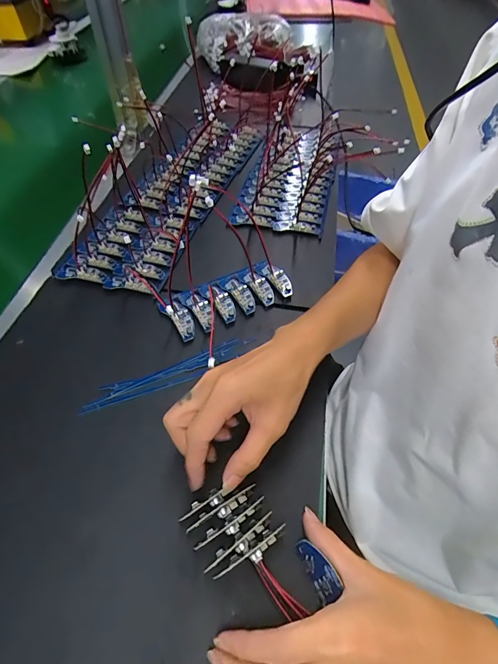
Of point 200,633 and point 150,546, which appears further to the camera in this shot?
point 150,546

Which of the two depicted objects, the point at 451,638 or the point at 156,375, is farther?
the point at 156,375

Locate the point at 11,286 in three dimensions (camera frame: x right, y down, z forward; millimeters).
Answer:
(-542, -104, 834)

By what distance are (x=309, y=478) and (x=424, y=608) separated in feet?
0.396

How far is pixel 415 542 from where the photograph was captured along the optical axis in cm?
38.4

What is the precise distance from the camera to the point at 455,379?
302mm

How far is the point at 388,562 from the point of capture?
0.404 meters

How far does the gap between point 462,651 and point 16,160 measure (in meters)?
1.236

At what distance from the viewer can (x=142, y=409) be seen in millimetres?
358

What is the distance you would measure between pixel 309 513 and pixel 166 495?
0.123m

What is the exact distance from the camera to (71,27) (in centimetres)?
100.1

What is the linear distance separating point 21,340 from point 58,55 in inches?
29.37

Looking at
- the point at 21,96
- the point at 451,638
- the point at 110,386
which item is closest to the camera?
the point at 451,638

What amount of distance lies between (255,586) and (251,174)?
57.9 centimetres

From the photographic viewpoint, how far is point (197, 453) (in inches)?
10.51

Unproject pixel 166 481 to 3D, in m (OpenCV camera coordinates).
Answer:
(-0.073, 0.132, 0.322)

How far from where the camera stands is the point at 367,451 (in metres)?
0.417

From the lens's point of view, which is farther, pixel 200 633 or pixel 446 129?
pixel 446 129

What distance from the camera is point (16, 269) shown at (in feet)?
2.783

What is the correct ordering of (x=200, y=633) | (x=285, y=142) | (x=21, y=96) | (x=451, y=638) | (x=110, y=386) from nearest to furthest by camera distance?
(x=451, y=638) < (x=200, y=633) < (x=110, y=386) < (x=285, y=142) < (x=21, y=96)

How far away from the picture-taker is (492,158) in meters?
0.248

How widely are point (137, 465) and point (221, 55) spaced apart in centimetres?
93.3

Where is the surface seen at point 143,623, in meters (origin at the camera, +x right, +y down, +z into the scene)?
(-0.078, 0.215, 0.270)
